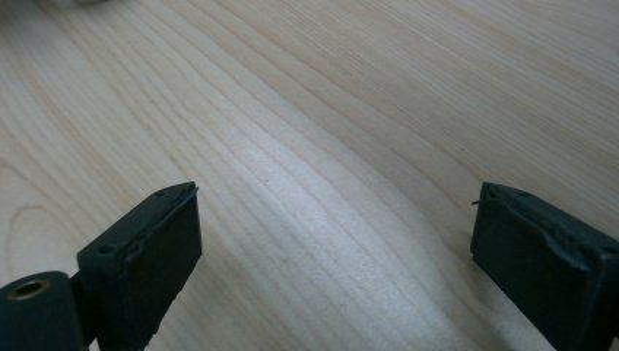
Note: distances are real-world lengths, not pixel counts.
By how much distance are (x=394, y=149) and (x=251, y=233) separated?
0.064m

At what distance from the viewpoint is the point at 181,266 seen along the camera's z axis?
7.9cm

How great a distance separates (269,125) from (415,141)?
61 millimetres

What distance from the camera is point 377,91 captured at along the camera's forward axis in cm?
14.1

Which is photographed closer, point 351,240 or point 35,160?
point 351,240

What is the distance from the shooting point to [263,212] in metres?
0.118

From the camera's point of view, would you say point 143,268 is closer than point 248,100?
Yes

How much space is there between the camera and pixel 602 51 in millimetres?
142

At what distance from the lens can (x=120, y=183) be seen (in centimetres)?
12.9

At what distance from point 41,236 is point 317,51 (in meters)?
0.140

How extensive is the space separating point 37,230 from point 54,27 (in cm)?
13.1

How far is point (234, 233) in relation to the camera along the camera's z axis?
115 mm

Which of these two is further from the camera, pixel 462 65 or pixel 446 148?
pixel 462 65

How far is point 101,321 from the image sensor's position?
58 millimetres

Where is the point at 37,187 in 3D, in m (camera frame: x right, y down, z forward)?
(-0.113, 0.005, 0.131)

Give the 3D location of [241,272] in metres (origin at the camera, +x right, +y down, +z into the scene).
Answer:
(-0.023, 0.033, 0.108)

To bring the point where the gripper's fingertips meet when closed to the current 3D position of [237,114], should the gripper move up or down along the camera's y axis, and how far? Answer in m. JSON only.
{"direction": "up", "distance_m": 0.033}

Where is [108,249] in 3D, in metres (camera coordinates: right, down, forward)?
(-0.037, 0.014, 0.059)

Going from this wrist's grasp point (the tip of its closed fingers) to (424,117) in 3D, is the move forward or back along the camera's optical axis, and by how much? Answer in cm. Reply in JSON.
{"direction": "forward", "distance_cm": 2.0}

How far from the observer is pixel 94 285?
2.22 inches

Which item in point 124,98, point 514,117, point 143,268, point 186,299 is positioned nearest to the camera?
point 143,268

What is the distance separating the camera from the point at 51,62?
169 millimetres

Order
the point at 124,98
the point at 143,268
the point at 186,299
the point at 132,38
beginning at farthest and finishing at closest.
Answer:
the point at 132,38
the point at 124,98
the point at 186,299
the point at 143,268

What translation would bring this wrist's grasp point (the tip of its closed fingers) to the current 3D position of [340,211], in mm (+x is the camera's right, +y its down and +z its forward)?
(3, 6, 3)

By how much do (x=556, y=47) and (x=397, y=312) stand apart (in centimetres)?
14.2

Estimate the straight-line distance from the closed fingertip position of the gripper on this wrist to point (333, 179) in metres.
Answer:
0.011

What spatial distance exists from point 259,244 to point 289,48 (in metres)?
0.100
